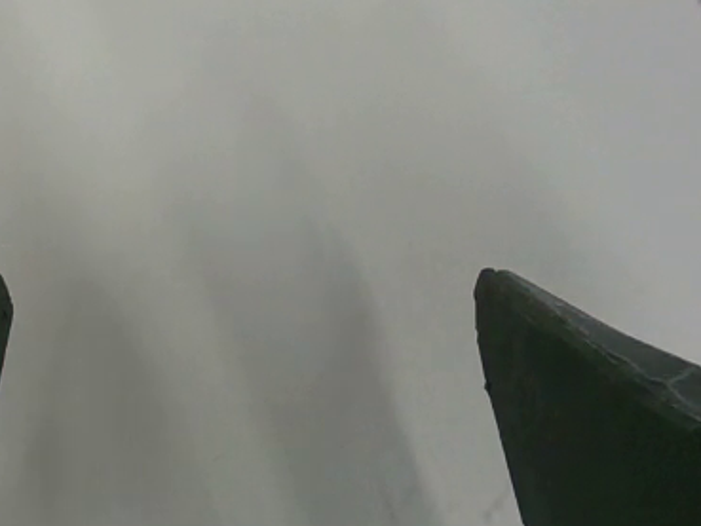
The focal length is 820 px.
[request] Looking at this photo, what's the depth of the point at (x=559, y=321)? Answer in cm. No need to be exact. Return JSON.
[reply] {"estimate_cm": 12}
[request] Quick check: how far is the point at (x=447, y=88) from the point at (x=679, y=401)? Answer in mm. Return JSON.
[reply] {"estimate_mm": 154}
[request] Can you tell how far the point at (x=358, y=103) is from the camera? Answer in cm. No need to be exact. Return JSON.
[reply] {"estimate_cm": 22}
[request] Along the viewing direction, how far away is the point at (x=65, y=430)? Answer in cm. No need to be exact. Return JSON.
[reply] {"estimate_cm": 18}
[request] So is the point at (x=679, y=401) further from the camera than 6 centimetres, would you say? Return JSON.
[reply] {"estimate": true}
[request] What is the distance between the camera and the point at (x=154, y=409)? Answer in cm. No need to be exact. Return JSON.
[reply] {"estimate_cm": 18}
